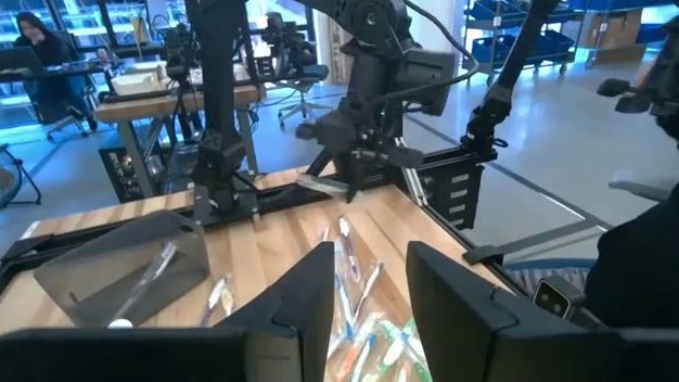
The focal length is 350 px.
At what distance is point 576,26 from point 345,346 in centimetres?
583.0

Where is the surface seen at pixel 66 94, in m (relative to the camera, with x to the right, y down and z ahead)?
(-2.617, -0.921, 3.378)

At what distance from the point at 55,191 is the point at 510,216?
10.618ft

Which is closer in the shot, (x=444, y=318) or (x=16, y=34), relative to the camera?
(x=444, y=318)

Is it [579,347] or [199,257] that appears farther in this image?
[199,257]

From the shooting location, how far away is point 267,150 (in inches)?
121.65

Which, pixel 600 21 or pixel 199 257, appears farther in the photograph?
pixel 600 21

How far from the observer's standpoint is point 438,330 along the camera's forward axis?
80 millimetres

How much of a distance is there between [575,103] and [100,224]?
4.562 metres

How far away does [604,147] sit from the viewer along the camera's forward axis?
2.821 metres

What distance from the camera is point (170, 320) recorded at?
483 millimetres

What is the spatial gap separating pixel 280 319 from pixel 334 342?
40.0 centimetres

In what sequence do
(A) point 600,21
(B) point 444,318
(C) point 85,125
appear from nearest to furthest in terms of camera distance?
1. (B) point 444,318
2. (C) point 85,125
3. (A) point 600,21

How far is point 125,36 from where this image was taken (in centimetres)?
282.2

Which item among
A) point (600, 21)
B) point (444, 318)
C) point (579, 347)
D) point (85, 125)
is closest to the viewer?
point (579, 347)

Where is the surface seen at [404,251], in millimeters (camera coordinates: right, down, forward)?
(106, 99, 575)

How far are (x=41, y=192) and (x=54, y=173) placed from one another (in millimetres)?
365

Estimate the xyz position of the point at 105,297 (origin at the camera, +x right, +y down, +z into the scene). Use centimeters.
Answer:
(-34.5, 15.8, 51.5)

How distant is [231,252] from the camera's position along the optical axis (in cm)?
60.9

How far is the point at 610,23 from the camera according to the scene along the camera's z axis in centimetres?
457.0

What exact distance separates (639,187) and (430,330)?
3.094ft

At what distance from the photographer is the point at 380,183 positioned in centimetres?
77.6

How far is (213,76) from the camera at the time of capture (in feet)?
1.826
